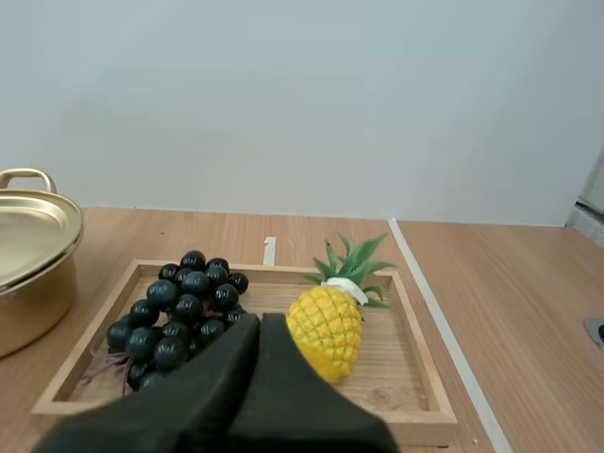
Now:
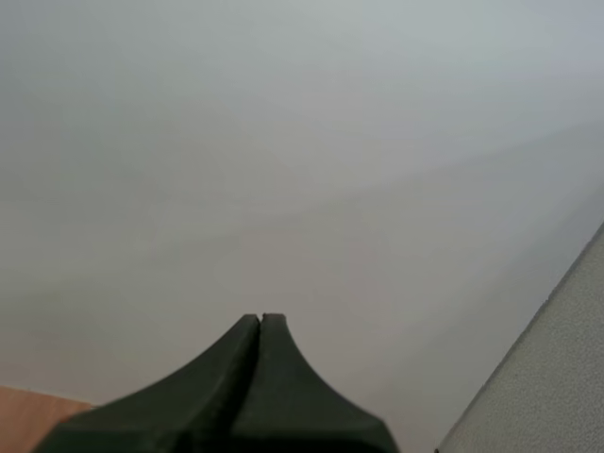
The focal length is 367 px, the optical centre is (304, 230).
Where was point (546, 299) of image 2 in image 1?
out of view
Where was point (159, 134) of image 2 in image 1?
out of view
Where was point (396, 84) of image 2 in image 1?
out of view
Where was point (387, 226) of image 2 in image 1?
out of view
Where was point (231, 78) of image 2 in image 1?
out of view
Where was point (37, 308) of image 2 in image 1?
[114, 99]
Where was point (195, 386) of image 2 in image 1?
on the gripper
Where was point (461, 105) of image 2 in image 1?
out of view
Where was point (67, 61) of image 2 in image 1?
out of view
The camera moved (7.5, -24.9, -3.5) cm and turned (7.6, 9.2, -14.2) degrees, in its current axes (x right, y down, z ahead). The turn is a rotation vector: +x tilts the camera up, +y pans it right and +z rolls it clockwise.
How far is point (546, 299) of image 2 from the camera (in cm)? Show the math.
Match in image 1: out of view, so can't triangulate
Estimated depth ~ 48.3 cm
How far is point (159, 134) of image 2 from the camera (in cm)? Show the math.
Match in image 1: out of view, so can't triangulate
Estimated depth ~ 35.4 cm
